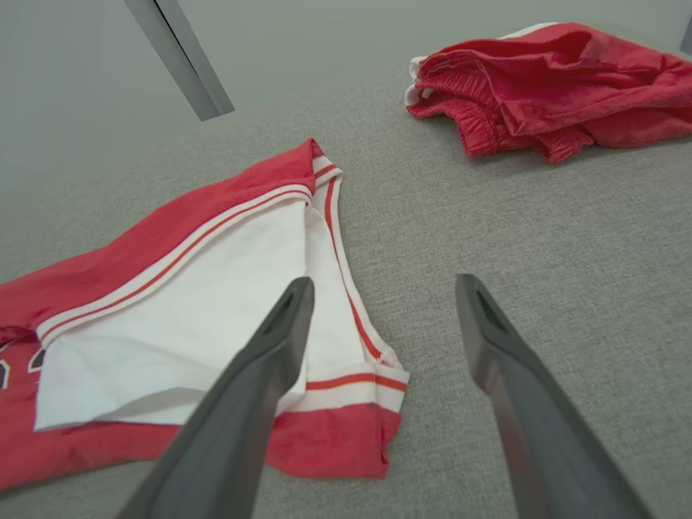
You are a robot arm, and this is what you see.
I'd like the distance from the camera to point <489, 183>. Round it.
21 cm
Estimate the distance between the camera and point <208, 433>. Round it.
6 cm
Which is at less depth: point <245, 252> or point <453, 473>?
point <453, 473>
Which is closer to where the photo was taken from, point <62, 145> or point <165, 344>?
point <165, 344>
